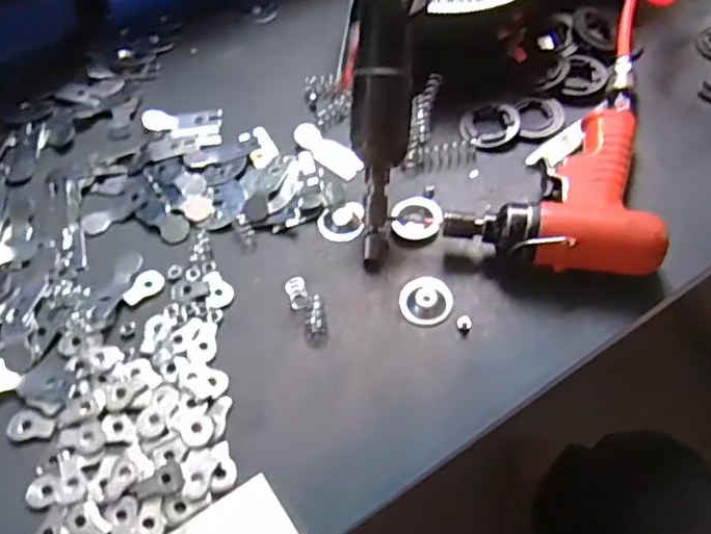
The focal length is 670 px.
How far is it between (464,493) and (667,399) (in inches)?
14.80

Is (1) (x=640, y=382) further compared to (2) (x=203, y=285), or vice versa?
(1) (x=640, y=382)

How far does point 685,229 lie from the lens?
0.477 meters

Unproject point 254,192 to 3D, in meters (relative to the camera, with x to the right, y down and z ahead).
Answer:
(-0.076, -0.056, 0.502)

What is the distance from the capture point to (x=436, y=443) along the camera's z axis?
1.288ft

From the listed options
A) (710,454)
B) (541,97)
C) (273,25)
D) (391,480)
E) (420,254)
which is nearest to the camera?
(391,480)

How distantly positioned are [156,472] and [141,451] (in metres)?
0.017

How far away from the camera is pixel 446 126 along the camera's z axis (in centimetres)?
53.5

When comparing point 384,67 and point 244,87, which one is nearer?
point 384,67

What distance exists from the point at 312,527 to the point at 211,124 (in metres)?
0.335

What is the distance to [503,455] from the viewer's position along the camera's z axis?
0.920 m

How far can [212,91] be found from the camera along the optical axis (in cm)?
58.2

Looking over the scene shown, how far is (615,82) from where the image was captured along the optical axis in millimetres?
528

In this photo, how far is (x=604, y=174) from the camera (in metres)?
0.461

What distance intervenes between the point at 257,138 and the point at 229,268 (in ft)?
0.411

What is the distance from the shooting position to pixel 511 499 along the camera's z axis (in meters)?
0.907

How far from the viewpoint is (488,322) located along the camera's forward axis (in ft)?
1.460

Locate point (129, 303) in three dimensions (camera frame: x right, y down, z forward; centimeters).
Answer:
(-15.6, 2.5, 46.1)

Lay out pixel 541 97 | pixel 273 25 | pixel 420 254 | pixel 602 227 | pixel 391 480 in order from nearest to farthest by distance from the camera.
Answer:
pixel 391 480 < pixel 602 227 < pixel 420 254 < pixel 541 97 < pixel 273 25

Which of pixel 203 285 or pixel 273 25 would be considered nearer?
pixel 203 285

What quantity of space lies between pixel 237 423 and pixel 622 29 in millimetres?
440

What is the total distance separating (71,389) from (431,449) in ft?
0.752

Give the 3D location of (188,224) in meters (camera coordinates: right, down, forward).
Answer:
(-0.124, -0.032, 0.497)
